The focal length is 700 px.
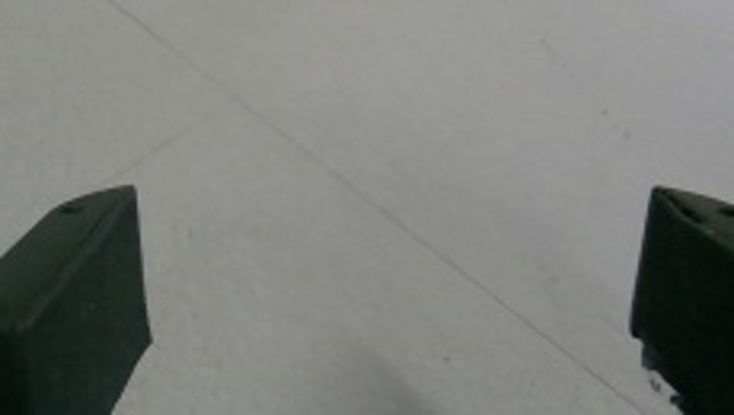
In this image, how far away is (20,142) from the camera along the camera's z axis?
0.166 meters

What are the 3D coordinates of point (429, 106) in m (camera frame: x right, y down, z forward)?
(0.017, -0.028, 0.194)

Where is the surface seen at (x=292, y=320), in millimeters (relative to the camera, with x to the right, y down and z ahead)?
(-16, 24, 149)

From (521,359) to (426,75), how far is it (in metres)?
0.088

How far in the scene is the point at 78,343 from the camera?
7.4 cm

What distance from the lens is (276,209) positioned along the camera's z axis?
6.52 inches

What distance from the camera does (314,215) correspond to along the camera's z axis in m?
0.166

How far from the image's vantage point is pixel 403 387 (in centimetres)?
14.4

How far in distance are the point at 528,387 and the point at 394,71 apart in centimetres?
9.6

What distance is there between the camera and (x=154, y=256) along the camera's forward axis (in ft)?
0.502

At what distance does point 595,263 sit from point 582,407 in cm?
3.7

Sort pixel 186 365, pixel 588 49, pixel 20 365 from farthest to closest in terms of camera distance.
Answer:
pixel 588 49 → pixel 186 365 → pixel 20 365

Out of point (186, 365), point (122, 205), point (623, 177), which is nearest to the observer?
point (122, 205)

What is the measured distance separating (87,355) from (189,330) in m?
0.068

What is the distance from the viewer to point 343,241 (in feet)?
0.535

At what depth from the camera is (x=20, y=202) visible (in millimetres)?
156

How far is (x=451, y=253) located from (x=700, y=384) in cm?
8.1

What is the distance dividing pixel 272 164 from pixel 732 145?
131 mm

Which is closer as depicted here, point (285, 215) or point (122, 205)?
point (122, 205)

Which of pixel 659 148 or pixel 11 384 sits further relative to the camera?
pixel 659 148

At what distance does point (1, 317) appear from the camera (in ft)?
0.208

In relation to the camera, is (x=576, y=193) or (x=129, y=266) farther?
(x=576, y=193)

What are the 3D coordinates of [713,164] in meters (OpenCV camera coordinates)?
(0.096, -0.012, 0.197)
